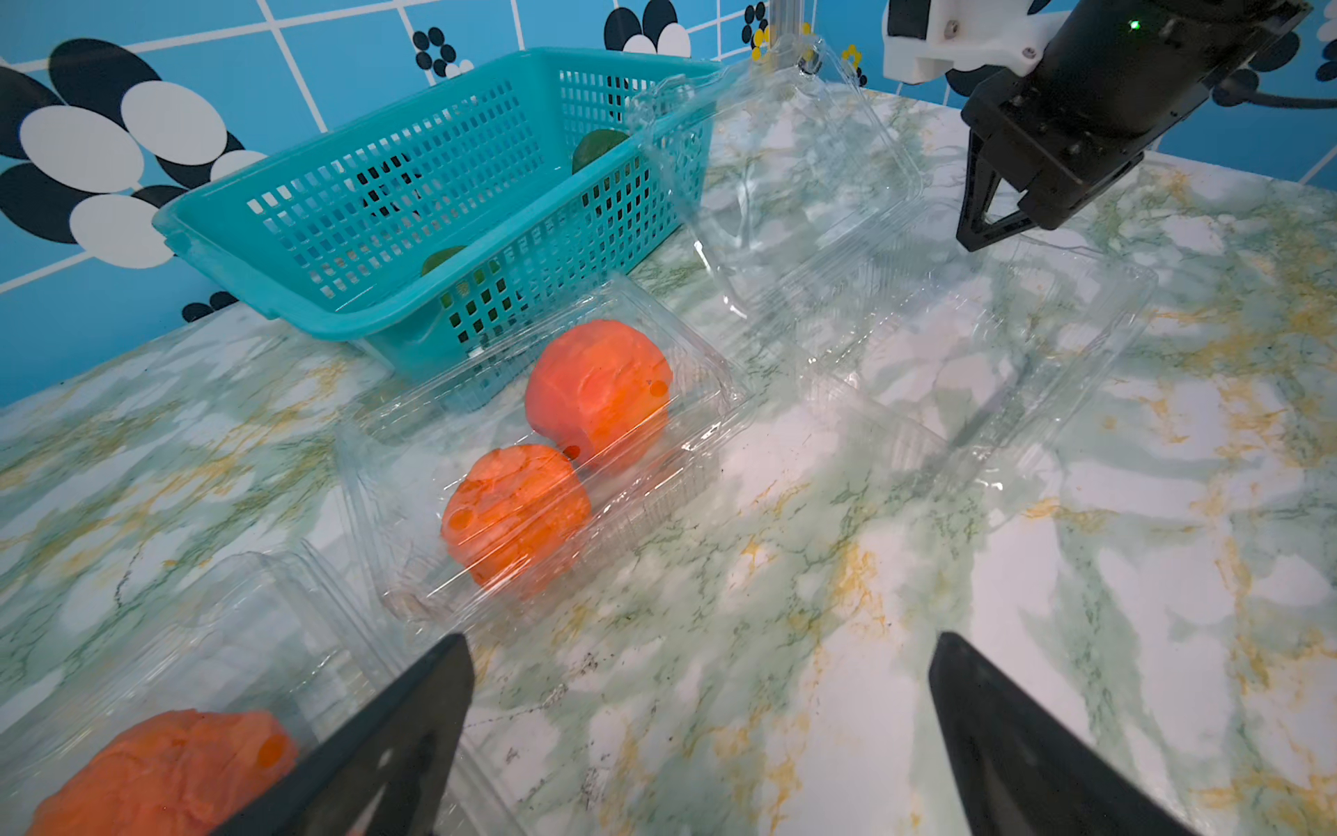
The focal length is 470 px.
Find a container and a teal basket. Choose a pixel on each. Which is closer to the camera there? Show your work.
Container: pixel (411, 445), depth ≈ 29.9 cm
Teal basket: pixel (317, 233), depth ≈ 37.3 cm
Depths: 29.9 < 37.3
Closer: container
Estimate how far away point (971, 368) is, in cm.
29.3
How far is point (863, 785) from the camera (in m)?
0.172
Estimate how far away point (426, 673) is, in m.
0.082
